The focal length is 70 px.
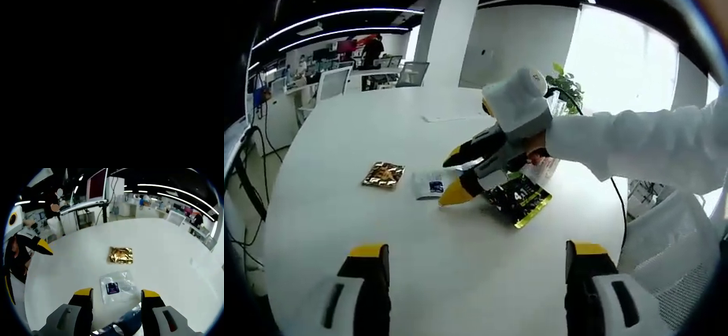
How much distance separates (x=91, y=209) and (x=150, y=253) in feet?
5.505

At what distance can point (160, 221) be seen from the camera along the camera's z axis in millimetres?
525

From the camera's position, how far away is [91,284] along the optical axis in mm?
133

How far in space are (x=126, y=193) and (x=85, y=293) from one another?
4536mm

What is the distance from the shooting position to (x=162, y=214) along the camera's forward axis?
174.6 centimetres

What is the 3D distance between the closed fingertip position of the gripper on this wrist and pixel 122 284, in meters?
0.008

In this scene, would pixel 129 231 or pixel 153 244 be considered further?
pixel 129 231

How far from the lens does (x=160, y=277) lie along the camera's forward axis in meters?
0.143

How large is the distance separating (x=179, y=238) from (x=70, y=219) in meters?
1.648

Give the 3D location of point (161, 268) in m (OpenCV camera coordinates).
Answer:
(0.114, 0.032, 0.163)

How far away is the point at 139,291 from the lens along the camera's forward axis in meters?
0.123

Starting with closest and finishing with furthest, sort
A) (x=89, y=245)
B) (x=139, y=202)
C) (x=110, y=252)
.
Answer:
1. (x=110, y=252)
2. (x=89, y=245)
3. (x=139, y=202)

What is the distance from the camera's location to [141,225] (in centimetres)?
37.6

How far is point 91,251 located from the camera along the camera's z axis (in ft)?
0.679

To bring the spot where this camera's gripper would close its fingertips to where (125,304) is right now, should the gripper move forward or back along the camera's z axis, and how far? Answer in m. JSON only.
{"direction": "back", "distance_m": 0.022}

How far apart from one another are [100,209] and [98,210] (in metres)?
0.059

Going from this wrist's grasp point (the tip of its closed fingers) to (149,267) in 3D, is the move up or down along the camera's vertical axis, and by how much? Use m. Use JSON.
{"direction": "up", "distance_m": 0.028}

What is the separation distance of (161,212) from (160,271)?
2.415 metres

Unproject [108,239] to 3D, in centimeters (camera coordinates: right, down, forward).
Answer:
(-2.9, -5.8, 25.8)

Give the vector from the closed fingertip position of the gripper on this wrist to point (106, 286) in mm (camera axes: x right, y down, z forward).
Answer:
(-31, 2, 4)

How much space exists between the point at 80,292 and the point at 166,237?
0.379 metres

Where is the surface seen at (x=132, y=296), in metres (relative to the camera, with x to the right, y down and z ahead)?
(0.029, 0.073, 0.117)

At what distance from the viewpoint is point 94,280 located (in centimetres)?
14.1

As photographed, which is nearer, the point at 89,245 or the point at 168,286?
the point at 168,286

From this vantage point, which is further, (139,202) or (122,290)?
(139,202)

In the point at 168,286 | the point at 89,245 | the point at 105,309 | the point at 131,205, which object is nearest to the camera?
the point at 105,309

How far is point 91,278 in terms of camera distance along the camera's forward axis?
14.4cm
